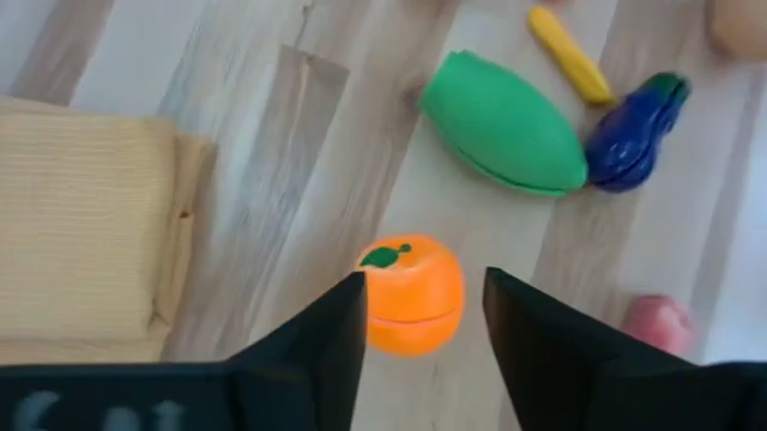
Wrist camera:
> In a swap of the dark eggplant and the orange @ column 411, row 293, is the dark eggplant's trip across the image toward the right or left?
(1) left (2) right
1
> For a grab at the centre of this view, which way should the robot correct to get the dark eggplant, left or right?
(1) left (2) right
2
